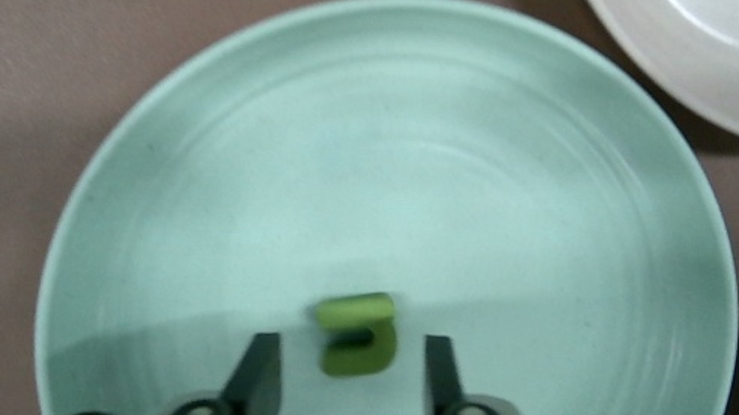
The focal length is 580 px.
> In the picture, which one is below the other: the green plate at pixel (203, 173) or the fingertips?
The fingertips appear below the green plate at pixel (203, 173) in the picture.
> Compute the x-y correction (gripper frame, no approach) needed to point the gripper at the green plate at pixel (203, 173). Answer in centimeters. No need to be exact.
Move the gripper 4 centimeters to the left and 6 centimeters up.
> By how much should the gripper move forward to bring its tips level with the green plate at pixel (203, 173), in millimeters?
Still 10 millimeters.
